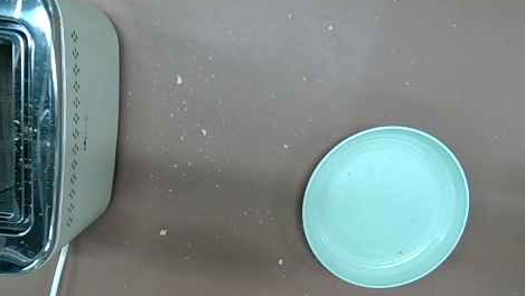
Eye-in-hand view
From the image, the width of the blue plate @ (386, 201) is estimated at 19.9 centimetres.
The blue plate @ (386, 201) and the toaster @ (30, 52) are 40.8 centimetres apart.
